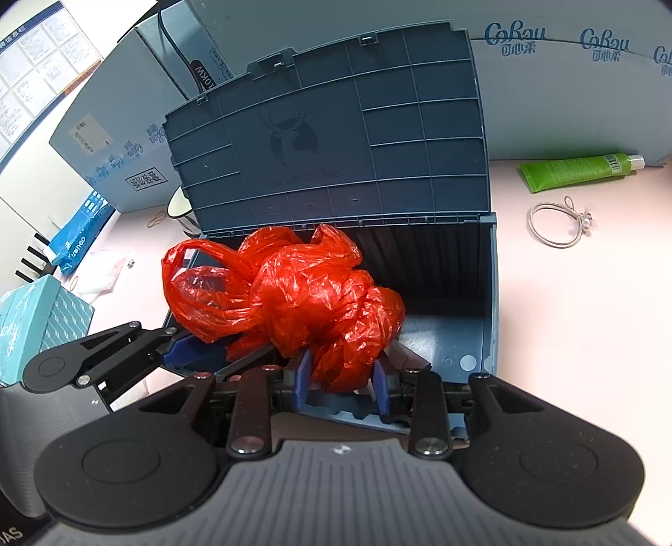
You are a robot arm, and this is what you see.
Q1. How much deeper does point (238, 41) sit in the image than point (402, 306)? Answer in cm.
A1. 6.7 centimetres

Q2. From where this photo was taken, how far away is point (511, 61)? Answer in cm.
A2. 18.4 centimetres

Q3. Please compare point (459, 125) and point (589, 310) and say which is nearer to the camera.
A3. point (459, 125)

